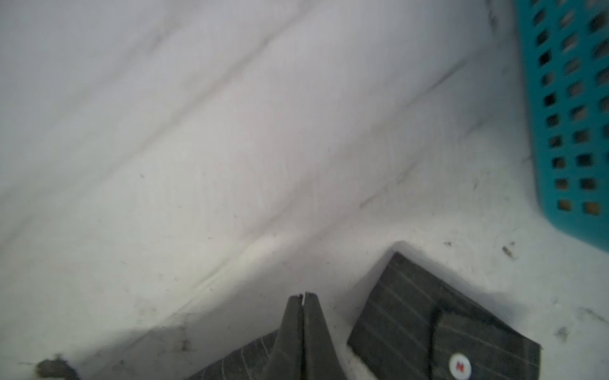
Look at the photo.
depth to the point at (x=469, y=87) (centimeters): 13.6
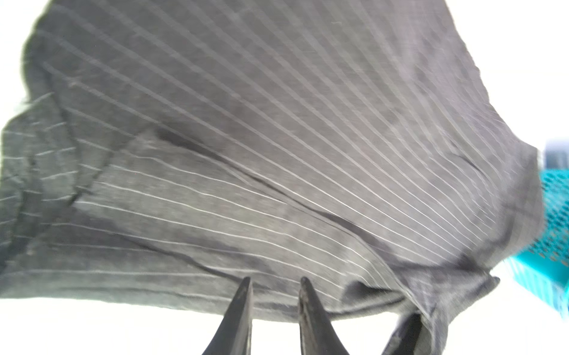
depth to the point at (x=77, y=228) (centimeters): 10.9
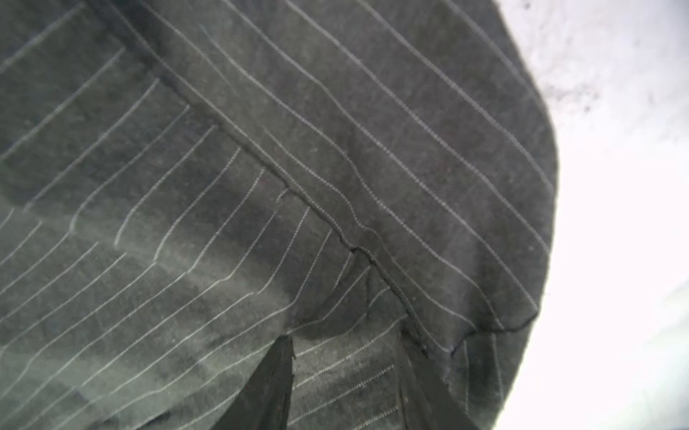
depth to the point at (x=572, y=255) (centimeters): 8.7
